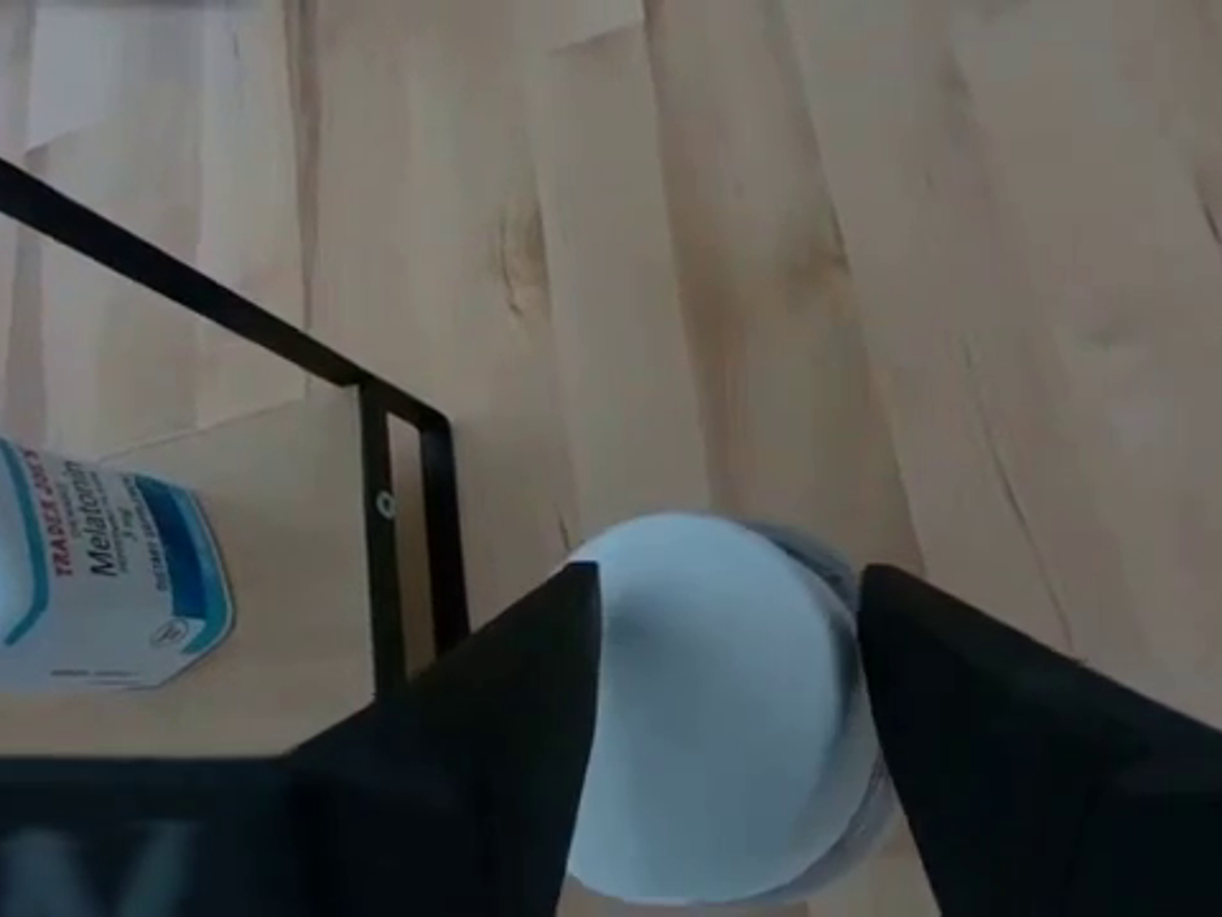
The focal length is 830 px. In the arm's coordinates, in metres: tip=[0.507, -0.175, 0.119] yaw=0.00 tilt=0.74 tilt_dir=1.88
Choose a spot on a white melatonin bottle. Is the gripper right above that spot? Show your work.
White melatonin bottle: at (29, 561)
Spot straight below the gripper: (746, 610)
Gap right in the picture ~ -0.147 m
Gap up in the picture ~ 0.018 m
Picture right, in the arm's axes = (cos(yaw), sin(yaw)) = (cos(0.00), sin(0.00)) = (1.000, 0.000)
Picture up, in the arm's axes = (-sin(yaw), cos(yaw)) = (0.000, 1.000)
Move = gap right * picture right + gap up * picture up = -0.147 * (1.000, 0.000) + 0.018 * (0.000, 1.000) = (-0.147, 0.018) m
New position = tip + move = (0.507, -0.175) + (-0.147, 0.018) = (0.360, -0.157) m
Distance to move = sqrt((-0.147)**2 + 0.018**2) = 0.148 m
Lined up (within 0.02 m)? 0.148 >= 0.02, so no
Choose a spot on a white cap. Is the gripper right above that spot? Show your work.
White cap: at (703, 701)
Spot straight below the gripper: (746, 610)
Gap right in the picture ~ -0.005 m
Gap up in the picture ~ -0.012 m
Picture right, in the arm's axes = (cos(yaw), sin(yaw)) = (cos(0.00), sin(0.00)) = (1.000, 0.000)
Picture up, in the arm's axes = (-sin(yaw), cos(yaw)) = (0.000, 1.000)
Move = gap right * picture right + gap up * picture up = -0.005 * (1.000, 0.000) + (-0.012) * (0.000, 1.000) = (-0.005, -0.012) m
New position = tip + move = (0.507, -0.175) + (-0.005, -0.012) = (0.502, -0.187) m
Distance to move = sqrt((-0.005)**2 + (-0.012)**2) = 0.013 m
Lined up (within 0.02 m)? 0.013 < 0.02, so yes
